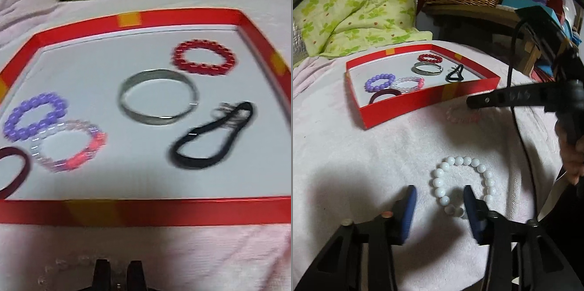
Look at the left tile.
The vector from the spot at pixel (222,265) to the shallow red cardboard box at pixel (154,211) has a length of 4 cm.
The distance of the spot at pixel (38,173) from the spot at pixel (275,39) is about 32 cm.
The estimated depth of the spot at pixel (19,189) from the camera is 17 cm.
